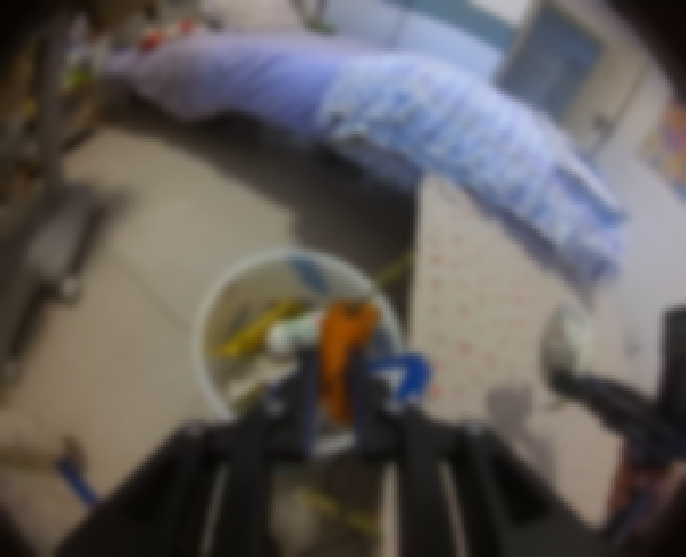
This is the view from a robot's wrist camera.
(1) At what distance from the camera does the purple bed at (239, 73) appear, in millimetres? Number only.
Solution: 488
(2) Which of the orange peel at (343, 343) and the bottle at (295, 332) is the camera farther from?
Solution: bottle
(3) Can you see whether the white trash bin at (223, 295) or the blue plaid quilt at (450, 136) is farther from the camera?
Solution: blue plaid quilt
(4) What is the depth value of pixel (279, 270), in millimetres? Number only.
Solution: 266
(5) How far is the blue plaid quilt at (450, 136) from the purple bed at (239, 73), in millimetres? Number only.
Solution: 558
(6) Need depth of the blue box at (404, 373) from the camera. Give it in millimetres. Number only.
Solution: 178
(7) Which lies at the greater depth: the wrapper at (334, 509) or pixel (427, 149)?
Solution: pixel (427, 149)
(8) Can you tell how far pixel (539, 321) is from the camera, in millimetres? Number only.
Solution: 310
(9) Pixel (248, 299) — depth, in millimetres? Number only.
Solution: 266
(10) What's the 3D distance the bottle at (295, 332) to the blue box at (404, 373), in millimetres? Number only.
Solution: 120
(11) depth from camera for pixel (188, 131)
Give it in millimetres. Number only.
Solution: 816
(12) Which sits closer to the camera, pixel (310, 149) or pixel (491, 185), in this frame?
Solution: pixel (491, 185)
